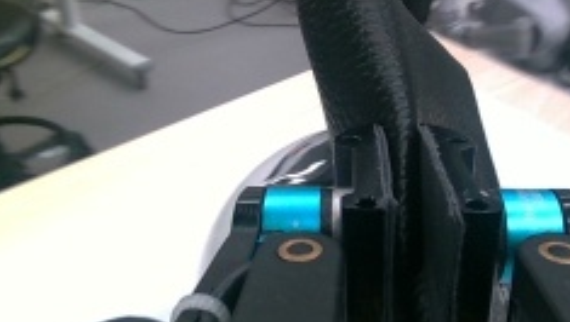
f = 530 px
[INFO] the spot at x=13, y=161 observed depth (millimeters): 1162
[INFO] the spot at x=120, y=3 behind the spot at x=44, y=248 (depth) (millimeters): 1843
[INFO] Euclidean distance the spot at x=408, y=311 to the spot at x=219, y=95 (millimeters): 1582
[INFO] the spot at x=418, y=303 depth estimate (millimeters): 102
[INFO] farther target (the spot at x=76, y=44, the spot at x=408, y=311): spot at x=76, y=44
